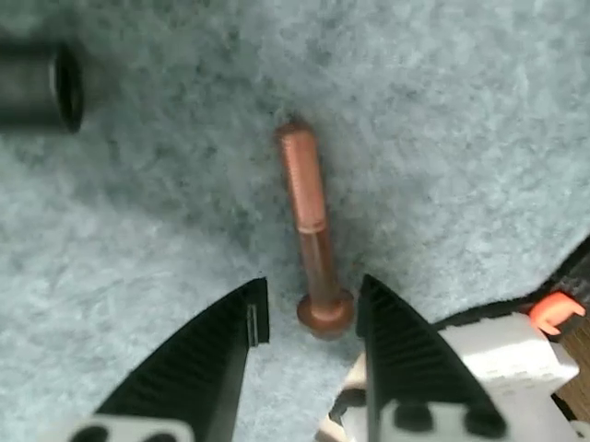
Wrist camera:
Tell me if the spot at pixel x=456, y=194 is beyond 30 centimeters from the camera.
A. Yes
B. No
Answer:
B
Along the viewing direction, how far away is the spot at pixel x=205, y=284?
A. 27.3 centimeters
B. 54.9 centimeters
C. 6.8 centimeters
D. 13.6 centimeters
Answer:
D
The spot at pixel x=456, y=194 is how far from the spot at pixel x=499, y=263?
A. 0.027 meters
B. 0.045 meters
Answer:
B
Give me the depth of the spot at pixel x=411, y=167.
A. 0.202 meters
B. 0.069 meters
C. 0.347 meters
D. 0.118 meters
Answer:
D
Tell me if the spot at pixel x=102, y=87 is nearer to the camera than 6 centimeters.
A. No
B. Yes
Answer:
A
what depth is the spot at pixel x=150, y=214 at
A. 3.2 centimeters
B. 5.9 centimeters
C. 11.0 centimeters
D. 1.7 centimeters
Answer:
C
